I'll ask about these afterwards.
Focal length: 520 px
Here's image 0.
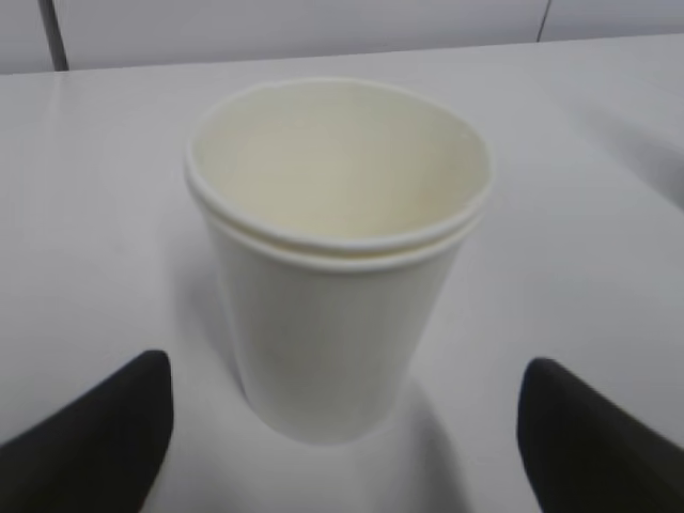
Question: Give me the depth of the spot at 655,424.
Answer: about 6.7 inches

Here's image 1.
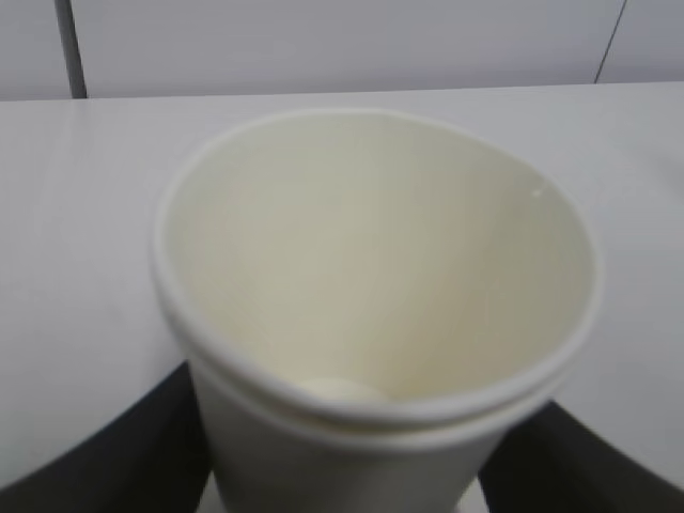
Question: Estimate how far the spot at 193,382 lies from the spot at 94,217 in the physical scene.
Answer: about 5.6 inches

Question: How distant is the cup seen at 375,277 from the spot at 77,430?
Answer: about 3.5 inches

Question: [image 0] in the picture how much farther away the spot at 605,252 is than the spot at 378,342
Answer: about 4.5 inches

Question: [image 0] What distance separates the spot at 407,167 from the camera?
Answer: about 5.9 inches

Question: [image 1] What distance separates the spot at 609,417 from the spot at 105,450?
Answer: about 5.6 inches

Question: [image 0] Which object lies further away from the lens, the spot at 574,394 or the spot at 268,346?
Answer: the spot at 268,346

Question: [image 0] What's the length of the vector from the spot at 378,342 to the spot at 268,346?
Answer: about 1.1 inches

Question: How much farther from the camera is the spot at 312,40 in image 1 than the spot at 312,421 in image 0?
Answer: 8.0 inches

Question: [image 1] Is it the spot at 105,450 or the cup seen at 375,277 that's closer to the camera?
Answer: the spot at 105,450

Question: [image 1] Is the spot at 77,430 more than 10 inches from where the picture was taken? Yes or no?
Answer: no

